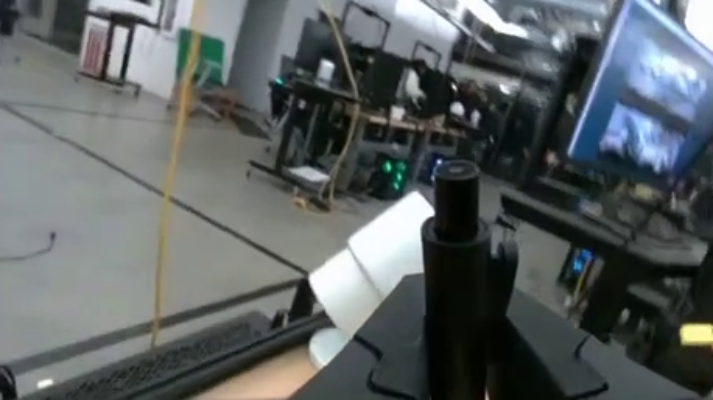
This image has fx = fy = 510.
What depth would a depth sensor at the camera report for the black pen at pixel x=455, y=308? Answer in m.
0.08

What depth would a depth sensor at the camera report for point x=508, y=35? Answer in m.
4.82

What depth would a depth sensor at the camera report for point x=259, y=176? Answer in m.
4.57

What depth would a depth sensor at the camera report for point x=579, y=382? Answer in m.
0.06

What depth would a depth sensor at the camera report for point x=693, y=126? Answer in m.
1.37

What depth would a depth sensor at the camera report for point x=17, y=271? Answer in m.
2.15

Distance of point x=505, y=55 from the lens? Answer in m.
4.87

